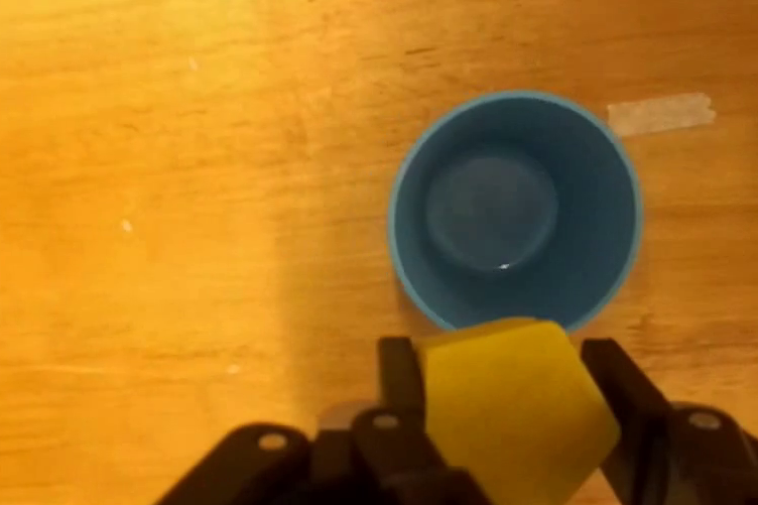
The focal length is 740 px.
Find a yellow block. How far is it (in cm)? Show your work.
Location: (521, 425)
Edges: (464, 330), (567, 501)
Size in pixels = sqrt((567 - 464)^2 + (501 - 330)^2) = 200 px
Actual size ≈ 3.9 cm
Distance from the camera = focal length * actual size / size in pixels = 740 * 3.9 / 200 = 14.4 cm
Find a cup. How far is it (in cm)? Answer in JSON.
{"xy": [517, 191], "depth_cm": 28.9}
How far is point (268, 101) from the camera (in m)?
0.29
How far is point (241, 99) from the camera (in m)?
0.29
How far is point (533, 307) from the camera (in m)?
0.25
